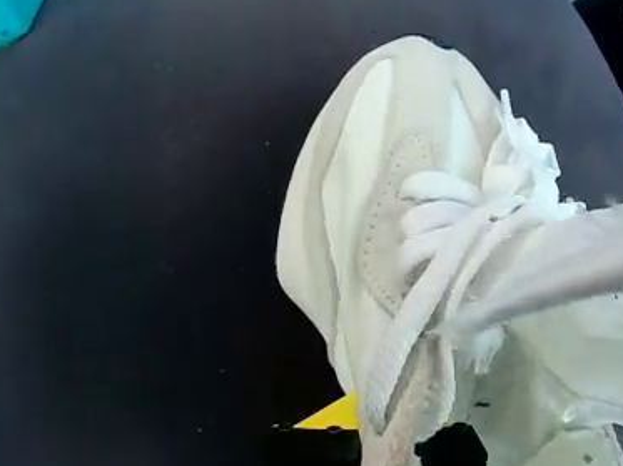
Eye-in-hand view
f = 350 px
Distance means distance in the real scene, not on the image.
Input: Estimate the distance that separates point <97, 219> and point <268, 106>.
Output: It's about 12.3 centimetres.
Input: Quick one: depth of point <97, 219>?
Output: The camera is 17.9 centimetres from point <97, 219>.
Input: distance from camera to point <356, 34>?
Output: 23.4 centimetres.
